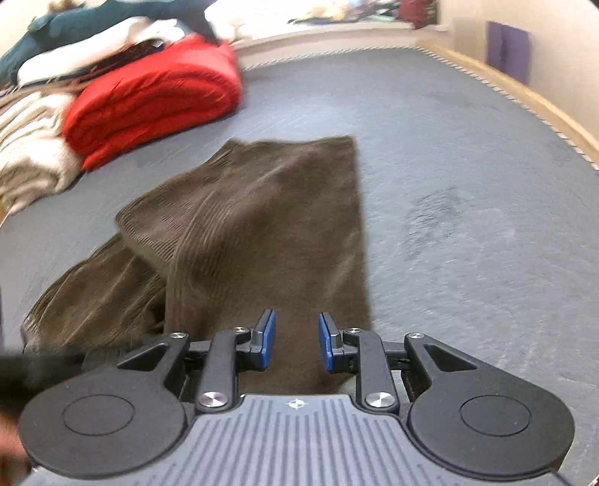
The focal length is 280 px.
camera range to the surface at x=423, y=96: 663mm
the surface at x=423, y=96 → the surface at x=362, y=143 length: 335mm
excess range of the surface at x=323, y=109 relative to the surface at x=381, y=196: 258mm
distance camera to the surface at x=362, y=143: 529mm
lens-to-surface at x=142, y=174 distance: 648mm
